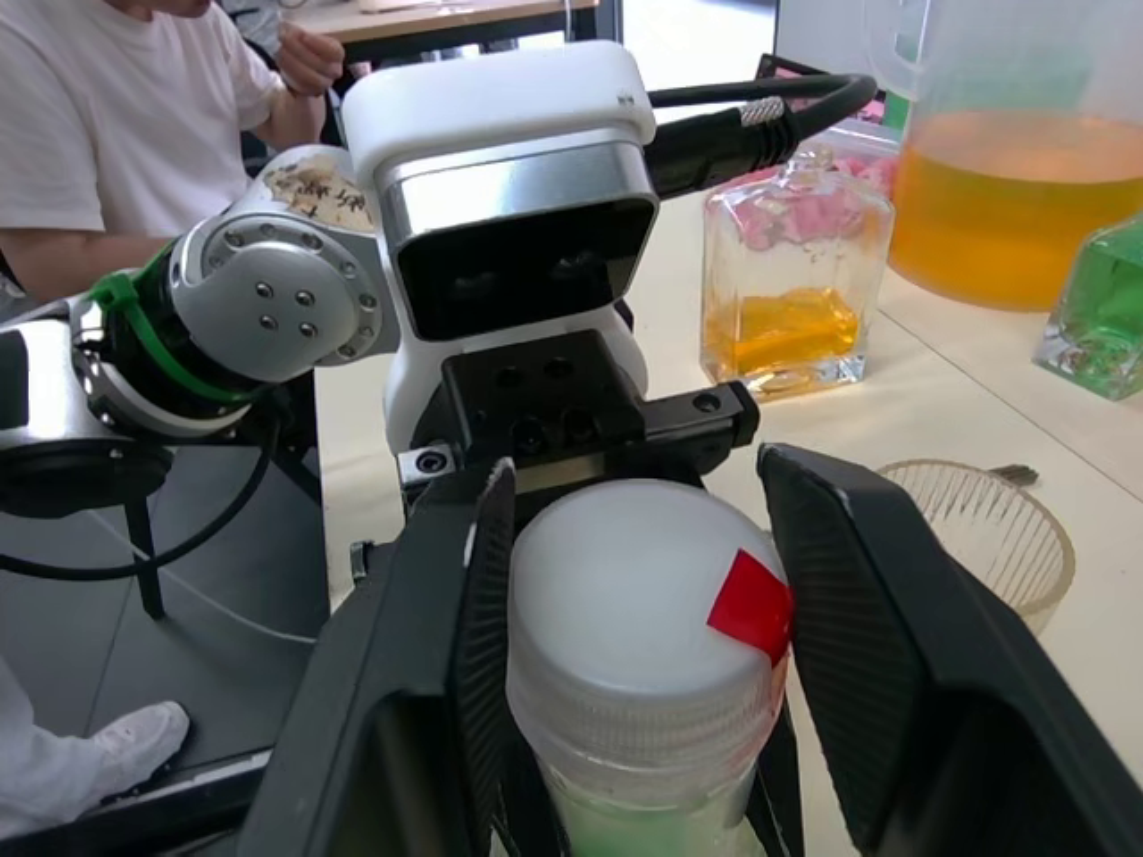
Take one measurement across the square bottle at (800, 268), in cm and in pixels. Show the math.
True size: about 10.4 cm
Edges: (702, 266), (884, 271)
Size in the image = sqrt((884 - 702)^2 + (271 - 266)^2) = 182 px
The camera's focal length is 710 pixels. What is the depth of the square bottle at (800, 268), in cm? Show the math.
Depth = focal length * true size / size in the image = 710 * 10.4 / 182 = 40.6 cm
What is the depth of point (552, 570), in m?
0.092
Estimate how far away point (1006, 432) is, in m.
0.398
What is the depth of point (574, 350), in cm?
14.2
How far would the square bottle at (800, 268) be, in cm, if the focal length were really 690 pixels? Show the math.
Depth = focal length * true size / size in the image = 690 * 10.4 / 182 = 39.4 cm
